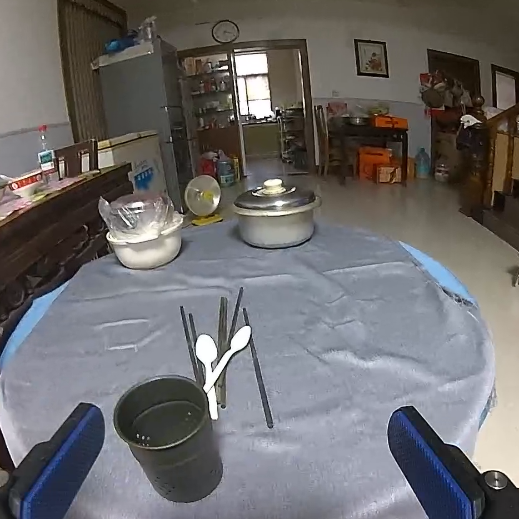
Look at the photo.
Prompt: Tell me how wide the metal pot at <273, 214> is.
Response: Roughly 7.3 inches.

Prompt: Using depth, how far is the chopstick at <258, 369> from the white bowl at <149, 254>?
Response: Roughly 16.0 inches.

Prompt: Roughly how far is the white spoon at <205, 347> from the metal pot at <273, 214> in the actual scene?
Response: Roughly 14.2 inches.

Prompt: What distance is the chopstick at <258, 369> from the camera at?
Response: Roughly 17.0 inches.

